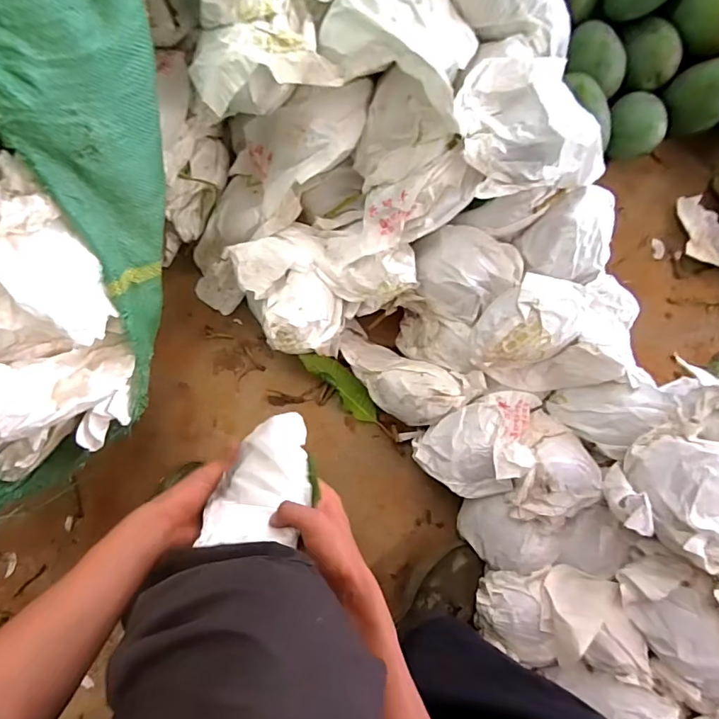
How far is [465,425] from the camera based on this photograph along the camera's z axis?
2.233ft

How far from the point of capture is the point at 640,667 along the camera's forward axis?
60.9 centimetres

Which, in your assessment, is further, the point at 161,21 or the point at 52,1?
the point at 161,21

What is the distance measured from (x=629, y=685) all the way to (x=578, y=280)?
52.6cm

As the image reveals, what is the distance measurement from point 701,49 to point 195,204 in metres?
0.88

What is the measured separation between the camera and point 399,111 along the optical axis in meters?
0.62

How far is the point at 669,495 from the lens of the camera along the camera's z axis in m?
0.61

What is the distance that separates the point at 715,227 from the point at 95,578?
1087mm

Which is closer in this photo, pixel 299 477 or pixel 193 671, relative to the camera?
pixel 193 671

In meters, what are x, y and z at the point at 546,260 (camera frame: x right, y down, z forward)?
(0.240, -0.127, 0.693)

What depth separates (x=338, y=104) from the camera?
1.998 ft

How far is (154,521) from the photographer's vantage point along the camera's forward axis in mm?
448

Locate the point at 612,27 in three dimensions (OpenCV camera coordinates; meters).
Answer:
(0.380, -0.511, 0.863)

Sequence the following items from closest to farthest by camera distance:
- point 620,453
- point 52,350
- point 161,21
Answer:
1. point 52,350
2. point 161,21
3. point 620,453

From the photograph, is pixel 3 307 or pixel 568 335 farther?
pixel 568 335

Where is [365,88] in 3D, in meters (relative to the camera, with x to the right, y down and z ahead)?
(-0.002, -0.332, 0.627)

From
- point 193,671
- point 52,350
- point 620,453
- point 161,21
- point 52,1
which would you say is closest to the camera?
point 193,671

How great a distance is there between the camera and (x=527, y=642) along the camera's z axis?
0.64 metres

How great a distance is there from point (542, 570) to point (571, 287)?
0.38 meters

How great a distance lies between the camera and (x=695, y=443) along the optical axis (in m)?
0.63

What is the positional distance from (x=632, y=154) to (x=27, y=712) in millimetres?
1060

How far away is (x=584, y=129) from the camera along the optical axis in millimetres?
631

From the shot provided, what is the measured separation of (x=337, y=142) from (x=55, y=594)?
585 mm
